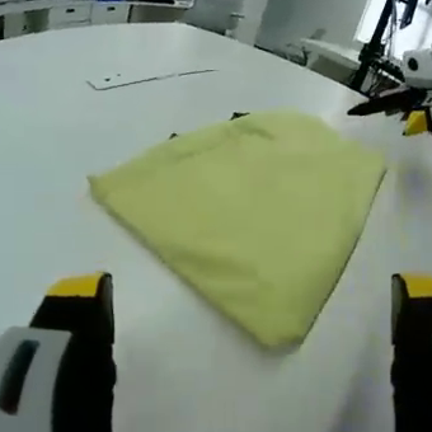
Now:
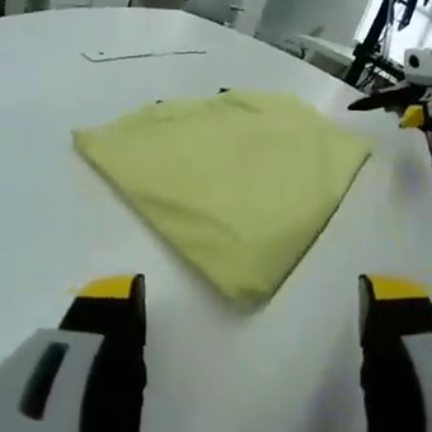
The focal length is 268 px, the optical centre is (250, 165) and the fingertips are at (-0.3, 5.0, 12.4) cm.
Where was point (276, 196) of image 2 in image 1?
[302, 231]
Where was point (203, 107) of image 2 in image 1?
[220, 138]
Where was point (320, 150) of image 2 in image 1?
[340, 173]
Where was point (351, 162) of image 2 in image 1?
[371, 182]
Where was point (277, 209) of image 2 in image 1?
[304, 245]
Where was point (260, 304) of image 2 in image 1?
[295, 346]
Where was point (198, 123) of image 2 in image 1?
[216, 157]
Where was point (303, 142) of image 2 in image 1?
[322, 167]
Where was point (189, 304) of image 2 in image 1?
[224, 351]
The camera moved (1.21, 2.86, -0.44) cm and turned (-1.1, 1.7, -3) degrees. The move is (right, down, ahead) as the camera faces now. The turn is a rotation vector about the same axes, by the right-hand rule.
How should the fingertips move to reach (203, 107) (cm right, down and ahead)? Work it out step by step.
Match in image 1: (220, 138)
Lens distortion: small
Corrected for the turn = (220, 138) rotated by (1.1, -1.7, 3) degrees = (213, 131)
Shift in y = 131 - 107 = 24 px
Pixels from centre = 131 - 165 = -34 px
Depth = (focal length · move down - pixels from centre · move ahead) / shift = (268 · 2.86 - (-34) · (-0.44)) / 24 = (766.48 - 14.96) / 24 = 751.52 / 24 = 31.3 cm
Right of the camera ≈ -5.6 cm
Down from the camera ≈ -6.9 cm
From the fingertips = (right, down, depth) - fingertips = (-5.6, -6.9, 31.3) - (-0.3, 5.0, 12.4) = (-5.3, -11.9, 18.9) cm
Between the fingers? no
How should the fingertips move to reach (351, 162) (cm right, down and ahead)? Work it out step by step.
Match in image 1: (371, 182)
Lens distortion: too large to triangulate
Estimated depth ≈ 33.9 cm
Right of the camera ≈ 13.4 cm
Down from the camera ≈ -0.4 cm
From the fingertips = (right, down, depth) - fingertips = (13.4, -0.4, 33.9) - (-0.3, 5.0, 12.4) = (13.7, -5.4, 21.5) cm
Between the fingers? no
